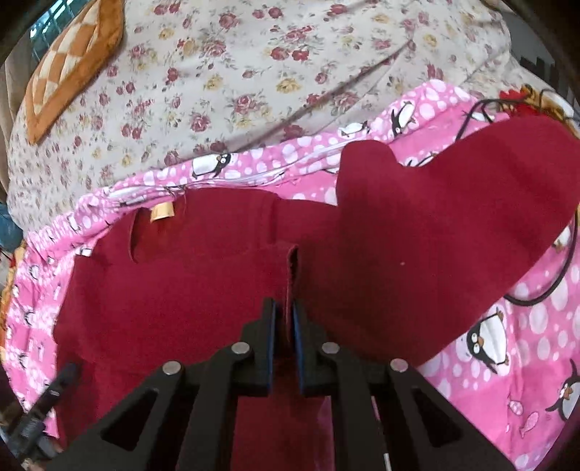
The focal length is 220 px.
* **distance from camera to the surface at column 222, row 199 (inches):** 9
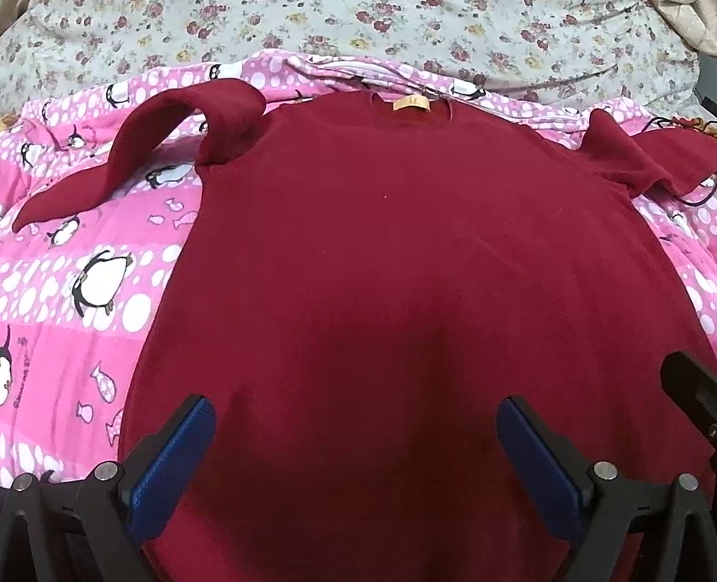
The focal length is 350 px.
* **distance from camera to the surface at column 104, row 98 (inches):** 14
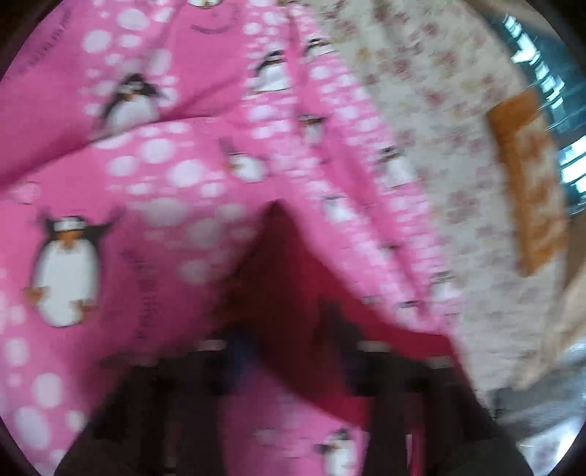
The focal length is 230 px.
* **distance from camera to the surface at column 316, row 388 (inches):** 4
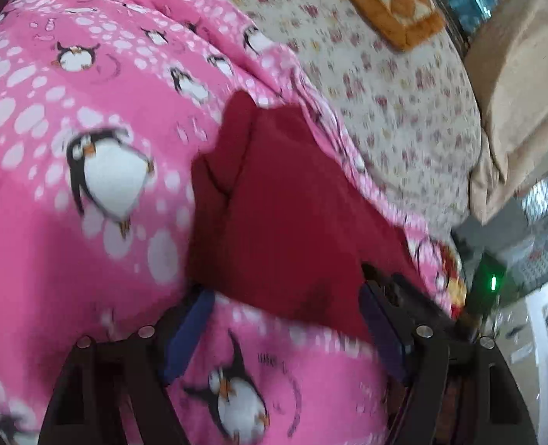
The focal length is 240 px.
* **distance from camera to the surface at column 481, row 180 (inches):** 24
